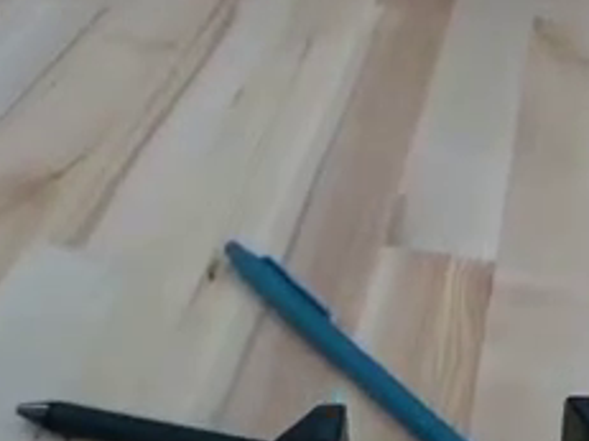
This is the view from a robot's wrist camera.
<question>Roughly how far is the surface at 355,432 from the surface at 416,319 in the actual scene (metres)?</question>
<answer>Roughly 0.053 metres.</answer>
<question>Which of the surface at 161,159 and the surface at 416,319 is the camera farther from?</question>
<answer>The surface at 161,159.</answer>
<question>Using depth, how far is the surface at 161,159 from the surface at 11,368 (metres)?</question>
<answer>Roughly 0.121 metres.</answer>
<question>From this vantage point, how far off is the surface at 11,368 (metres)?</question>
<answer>Roughly 0.281 metres.</answer>
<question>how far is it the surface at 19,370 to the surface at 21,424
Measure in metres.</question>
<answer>Roughly 0.022 metres.</answer>
